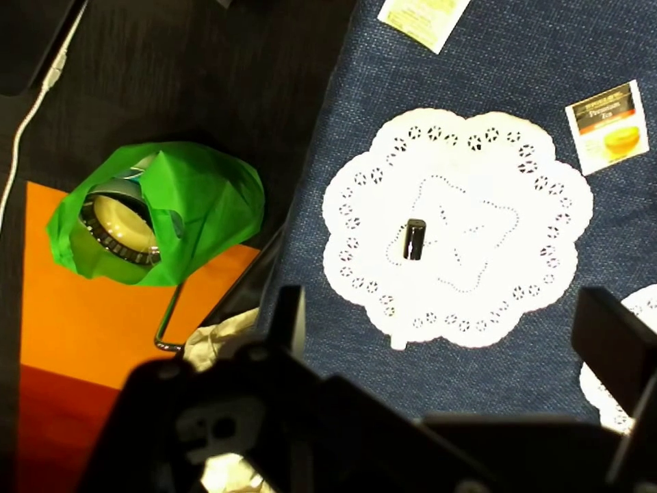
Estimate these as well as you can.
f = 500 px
Give me the direct distance from the spot at pixel [395, 311] to the spot at pixel [22, 186]. (Unit: inches) 44.3 inches.
What distance separates the spot at pixel [395, 311] from the camera? (Unit: inches) 19.9 inches.
Give me the range from the camera to the spot at pixel [326, 272]. (Unit: inches) 19.1 inches.
